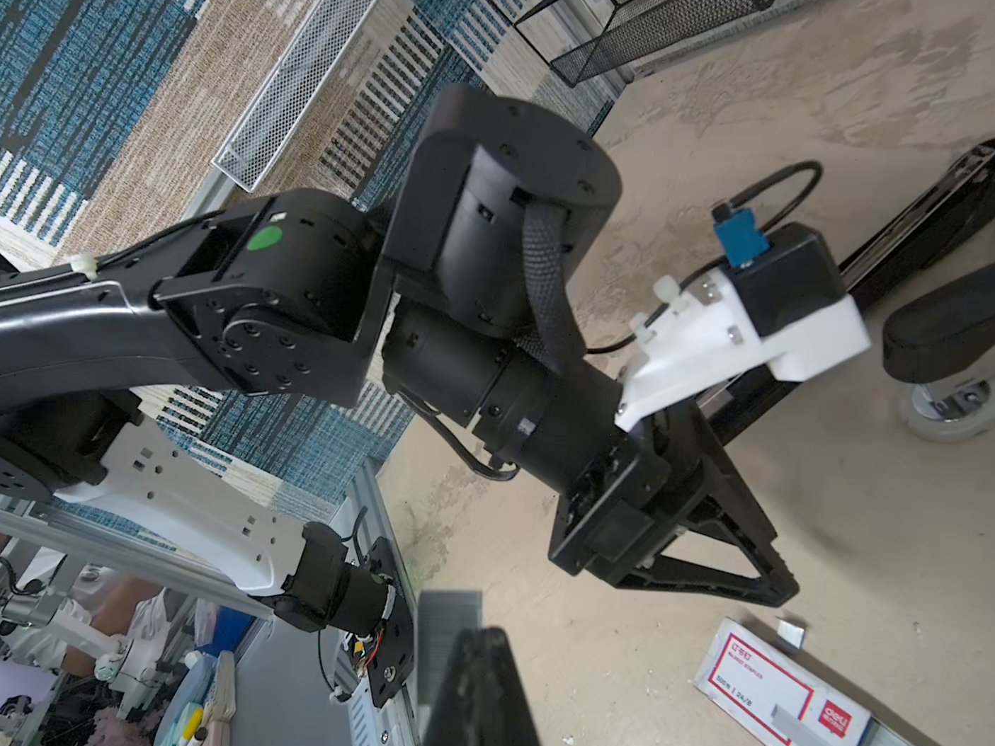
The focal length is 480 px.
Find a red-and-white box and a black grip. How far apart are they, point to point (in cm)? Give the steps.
Red-and-white box: at (800, 717), depth ≈ 22.0 cm
Black grip: at (947, 328), depth ≈ 20.0 cm
Gap across the image ≈ 17.3 cm
Depth gap = 22.0 - 20.0 = 2.0 cm
Total distance = √(gap across the image² + depth gap²) = √(17.3² + 2.0²) = 17.4 cm
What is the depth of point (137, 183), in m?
0.624
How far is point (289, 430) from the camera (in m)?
0.786
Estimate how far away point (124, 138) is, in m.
0.606
